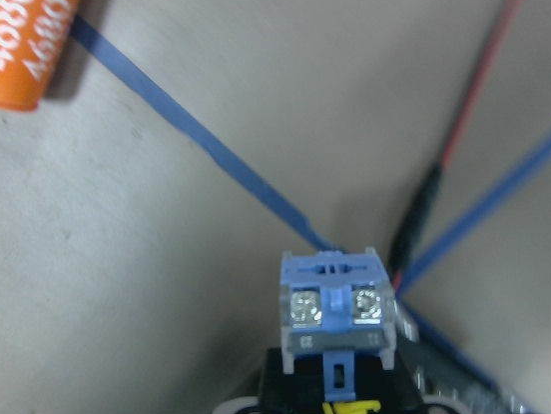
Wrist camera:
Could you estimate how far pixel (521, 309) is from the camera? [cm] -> 25.7 cm
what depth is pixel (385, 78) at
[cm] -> 22.3 cm
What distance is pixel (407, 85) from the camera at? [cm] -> 22.4 cm
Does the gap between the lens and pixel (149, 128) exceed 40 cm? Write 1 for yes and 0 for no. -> 0
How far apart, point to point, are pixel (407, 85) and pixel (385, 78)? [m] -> 0.011 m
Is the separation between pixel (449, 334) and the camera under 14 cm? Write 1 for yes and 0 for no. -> 0
